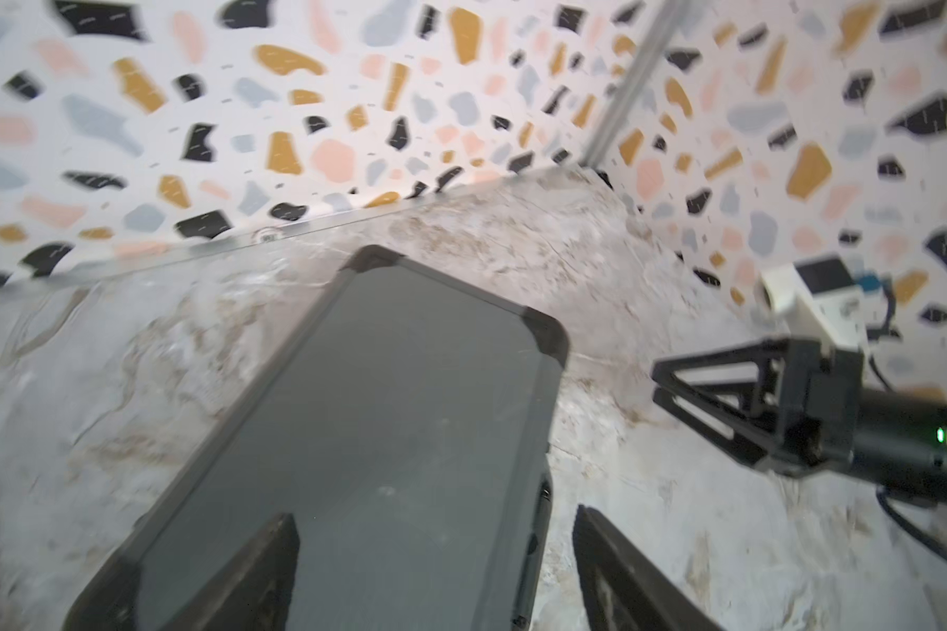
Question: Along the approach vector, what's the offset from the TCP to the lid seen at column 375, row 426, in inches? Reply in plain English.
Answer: Moving straight along its axis, the tool tip reaches the level of the lid seen at column 375, row 426 after 5.2 in.

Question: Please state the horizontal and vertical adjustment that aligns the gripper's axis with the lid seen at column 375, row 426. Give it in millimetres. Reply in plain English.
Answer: The alignment correction needed for the lid seen at column 375, row 426 in the gripper's frame is 43 mm left and 83 mm down.

